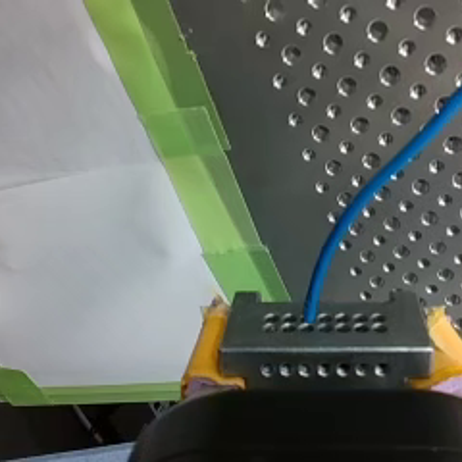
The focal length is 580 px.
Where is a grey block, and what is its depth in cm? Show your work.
Position in the image: (328, 333)
Endpoints: (224, 339), (430, 339)
Span in pixels = 430 - 224 = 206 px
Real span ~ 4.3 cm
Depth = focal length * real span / span in pixels = 580 * 4.3 / 206 = 12.1 cm
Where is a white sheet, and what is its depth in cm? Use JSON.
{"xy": [27, 193], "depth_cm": 37.0}
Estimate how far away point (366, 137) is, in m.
0.281
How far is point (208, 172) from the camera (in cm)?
31.6
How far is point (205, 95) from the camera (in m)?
0.285
